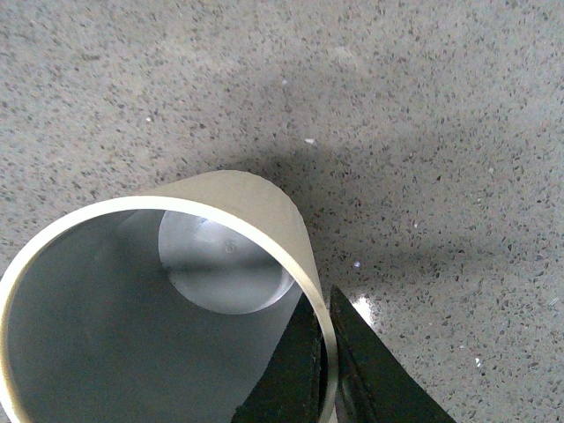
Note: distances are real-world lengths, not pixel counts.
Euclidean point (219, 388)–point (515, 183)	178 millimetres
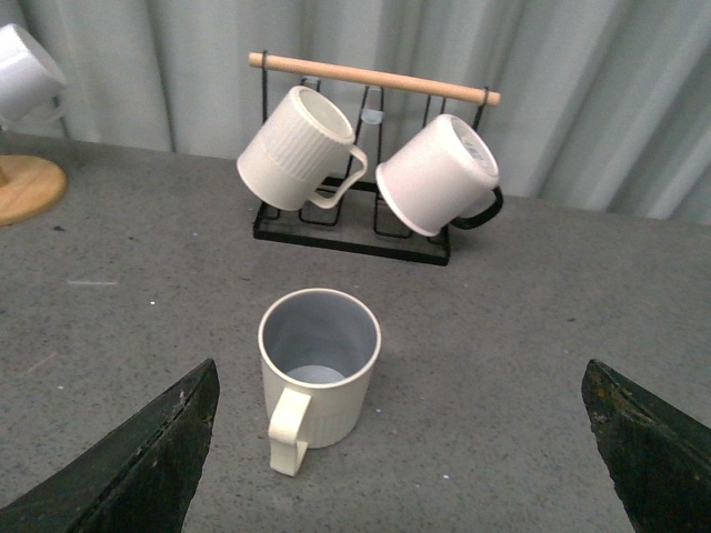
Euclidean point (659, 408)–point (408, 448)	287 millimetres
